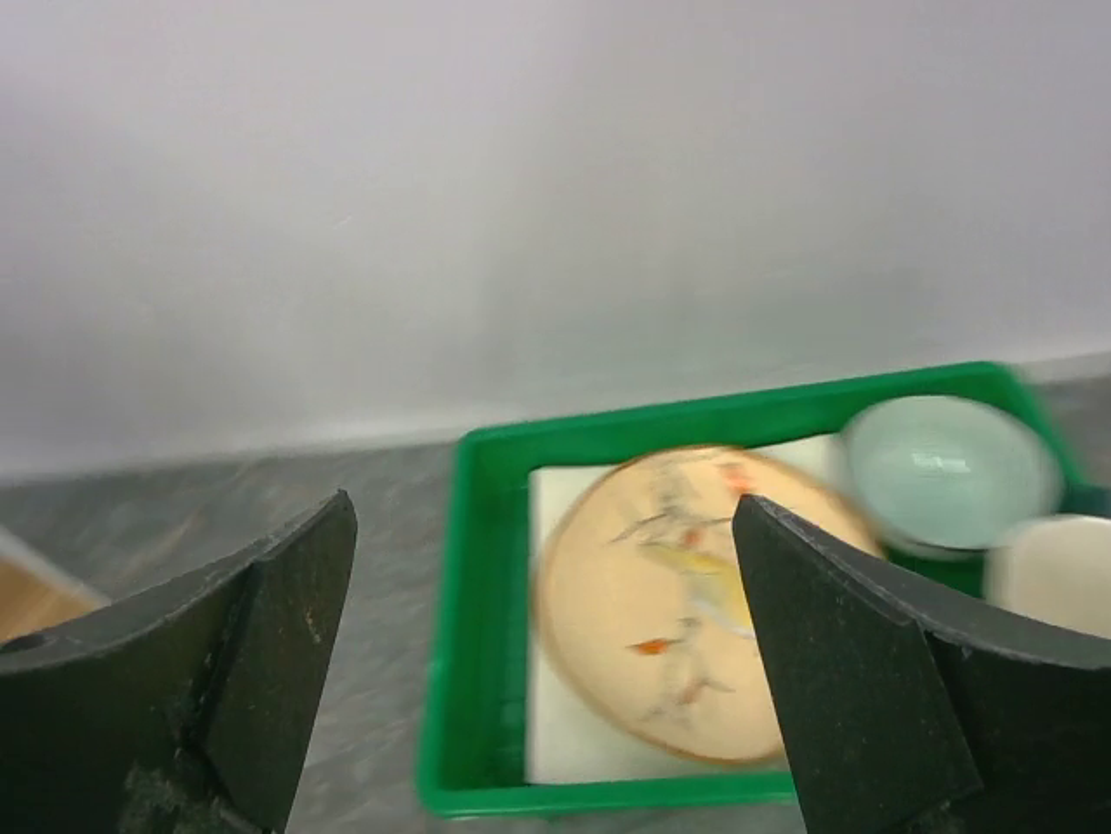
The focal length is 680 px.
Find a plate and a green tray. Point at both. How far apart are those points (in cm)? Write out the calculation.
Plate: pixel (643, 615), depth ≈ 41.0 cm
Green tray: pixel (473, 742), depth ≈ 38.3 cm
Difference across the image ≈ 11.9 cm
Depth difference = 41.0 − 38.3 = 2.7 cm
Total distance = √(difference across the image² + depth difference²) = √(11.9² + 2.7²) = 12.2 cm
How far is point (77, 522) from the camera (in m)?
0.60
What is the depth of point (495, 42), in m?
0.36
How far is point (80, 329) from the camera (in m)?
0.53
